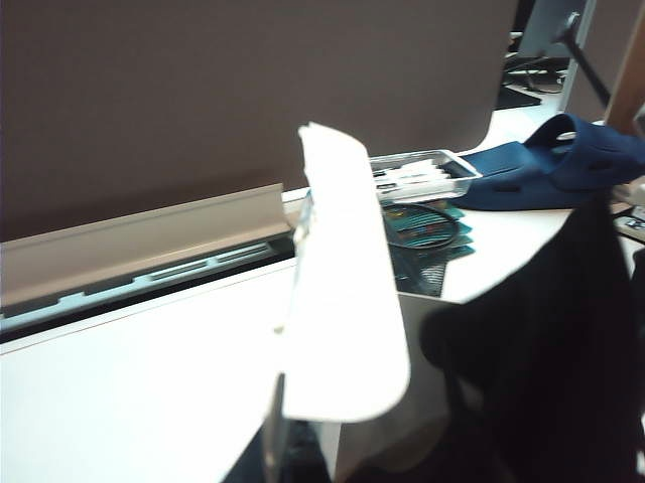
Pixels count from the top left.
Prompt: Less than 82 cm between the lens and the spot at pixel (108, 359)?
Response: yep

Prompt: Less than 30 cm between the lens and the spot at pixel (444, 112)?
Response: nope

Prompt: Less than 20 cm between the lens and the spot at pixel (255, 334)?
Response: nope

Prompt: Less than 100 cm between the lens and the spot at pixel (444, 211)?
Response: yep

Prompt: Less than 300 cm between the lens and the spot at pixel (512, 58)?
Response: yep

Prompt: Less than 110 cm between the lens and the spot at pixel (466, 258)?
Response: yep

